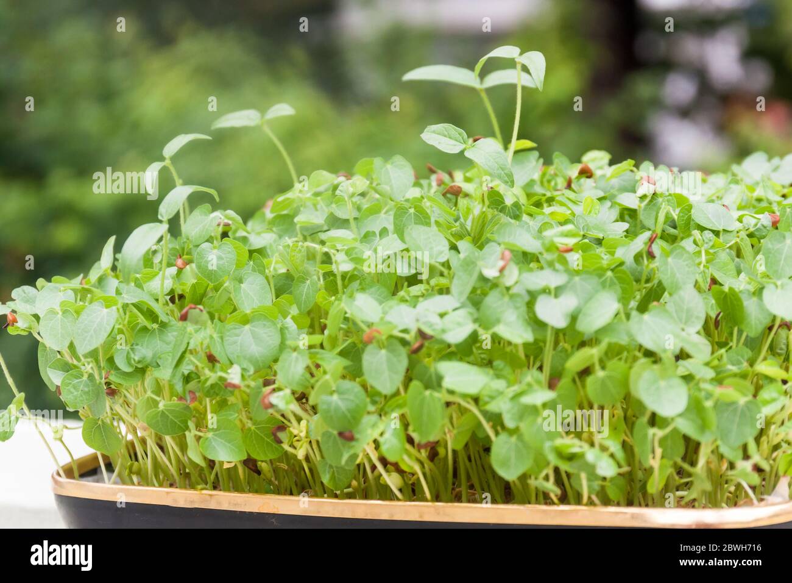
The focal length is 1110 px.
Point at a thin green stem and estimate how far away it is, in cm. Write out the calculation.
Pixel: (516, 112)
Edge pixels: (510, 163), (521, 63)
Size in the image = sqrt((521 - 510)**2 + (163 - 63)**2) = 101 px
Actual size ~ 3.5 cm
Distance from the camera = focal length * actual size / size in the image = 1110 * 3.5 / 101 = 38.5 cm
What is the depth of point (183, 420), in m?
0.366
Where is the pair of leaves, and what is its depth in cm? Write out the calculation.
Pixel: (472, 152)
Edge pixels: (427, 127), (513, 174)
Size in the image = sqrt((513 - 427)**2 + (174 - 127)**2) = 98 px
Actual size ~ 3.3 cm
Distance from the camera = focal length * actual size / size in the image = 1110 * 3.3 / 98 = 37.4 cm
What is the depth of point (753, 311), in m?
0.347
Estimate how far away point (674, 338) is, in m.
0.332
